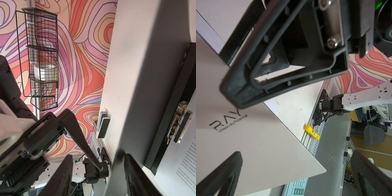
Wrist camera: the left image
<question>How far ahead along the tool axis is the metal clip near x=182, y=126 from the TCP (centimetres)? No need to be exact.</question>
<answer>12 centimetres.</answer>
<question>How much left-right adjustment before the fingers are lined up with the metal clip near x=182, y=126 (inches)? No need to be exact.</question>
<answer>Right: 7 inches.</answer>
